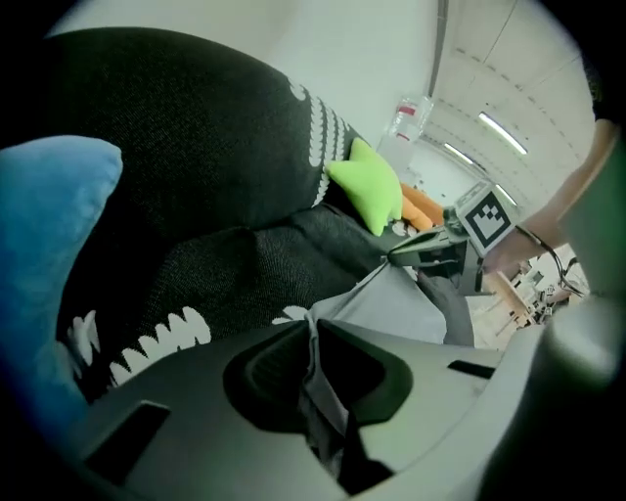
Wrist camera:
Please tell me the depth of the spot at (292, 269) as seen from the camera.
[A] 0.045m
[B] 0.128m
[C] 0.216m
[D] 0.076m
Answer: C
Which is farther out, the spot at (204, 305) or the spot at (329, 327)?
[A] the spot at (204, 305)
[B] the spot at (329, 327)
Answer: A
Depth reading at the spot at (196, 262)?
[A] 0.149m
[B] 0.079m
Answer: A
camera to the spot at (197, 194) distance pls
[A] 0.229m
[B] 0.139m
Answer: B
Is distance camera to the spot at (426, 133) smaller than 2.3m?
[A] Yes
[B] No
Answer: B
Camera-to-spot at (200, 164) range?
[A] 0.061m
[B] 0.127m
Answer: B
